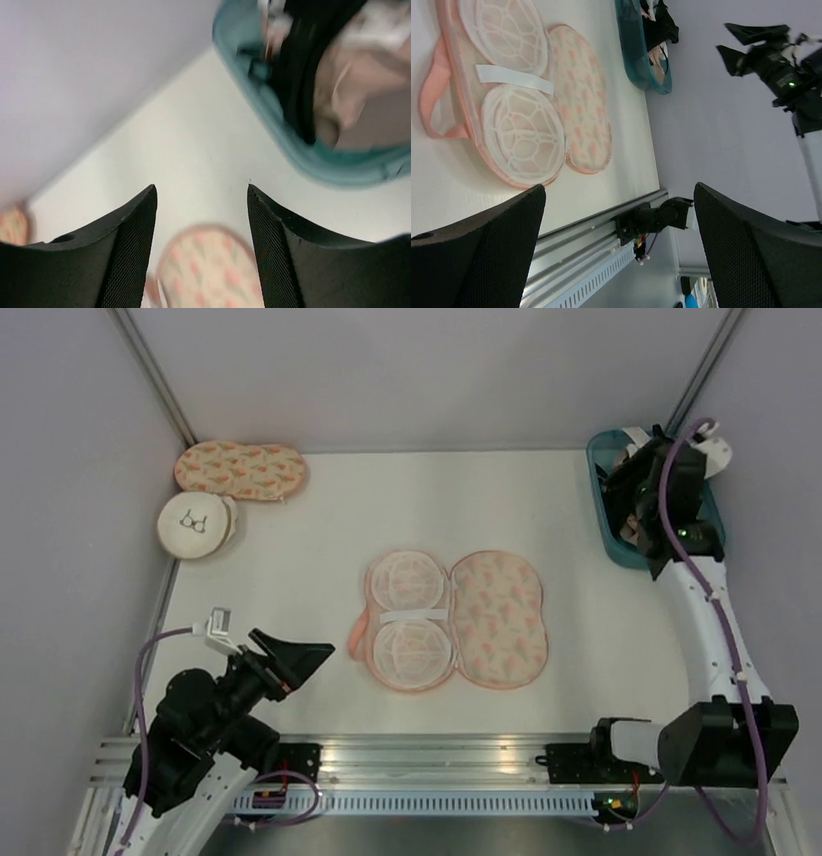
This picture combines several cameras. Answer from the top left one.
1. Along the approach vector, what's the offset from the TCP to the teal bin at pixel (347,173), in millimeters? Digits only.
98
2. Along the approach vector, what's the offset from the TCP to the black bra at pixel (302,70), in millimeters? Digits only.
205
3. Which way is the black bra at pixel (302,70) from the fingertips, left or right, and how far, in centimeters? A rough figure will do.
13 to the right
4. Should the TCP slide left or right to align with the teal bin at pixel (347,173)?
right
